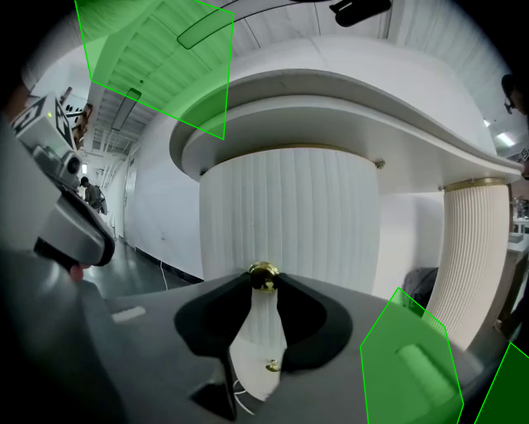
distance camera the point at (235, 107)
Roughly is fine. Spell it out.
ten centimetres
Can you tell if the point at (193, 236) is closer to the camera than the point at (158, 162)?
yep
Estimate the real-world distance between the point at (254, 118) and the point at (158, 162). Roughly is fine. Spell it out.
one hundred eighty centimetres
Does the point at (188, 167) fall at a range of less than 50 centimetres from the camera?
yep
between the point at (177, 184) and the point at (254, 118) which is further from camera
the point at (177, 184)
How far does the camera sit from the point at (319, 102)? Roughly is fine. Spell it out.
eight centimetres
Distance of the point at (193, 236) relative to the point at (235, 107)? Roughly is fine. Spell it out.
one hundred six centimetres
